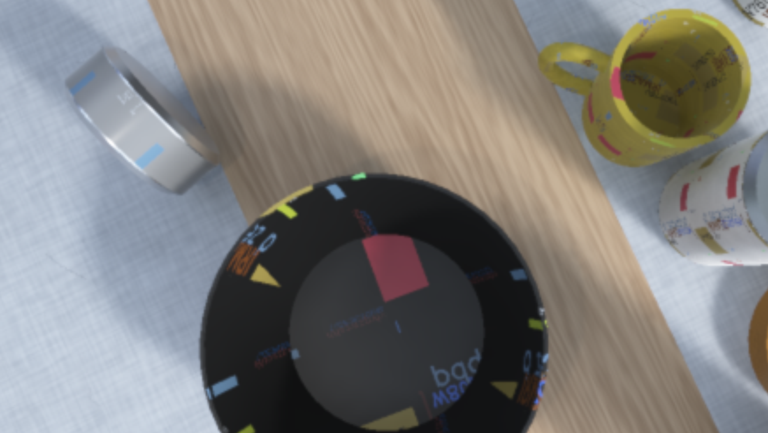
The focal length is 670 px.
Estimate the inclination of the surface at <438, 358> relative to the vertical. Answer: 90°
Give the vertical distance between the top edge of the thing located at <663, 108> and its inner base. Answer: 8 cm
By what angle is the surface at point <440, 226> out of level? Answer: 69°
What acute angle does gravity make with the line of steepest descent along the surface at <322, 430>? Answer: 24°
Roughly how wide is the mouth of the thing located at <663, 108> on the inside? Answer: 6 cm
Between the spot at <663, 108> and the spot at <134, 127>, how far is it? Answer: 30 cm
